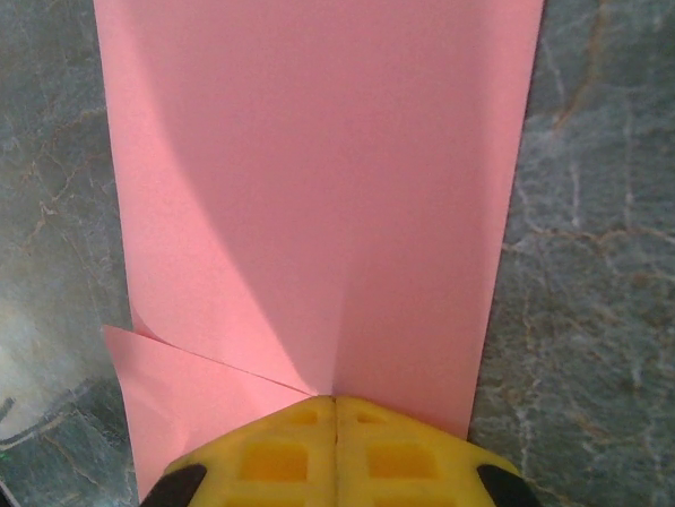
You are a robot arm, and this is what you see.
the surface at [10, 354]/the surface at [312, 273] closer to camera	the surface at [312, 273]
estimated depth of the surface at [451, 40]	2.5 in
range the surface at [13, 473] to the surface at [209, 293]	12.0 in
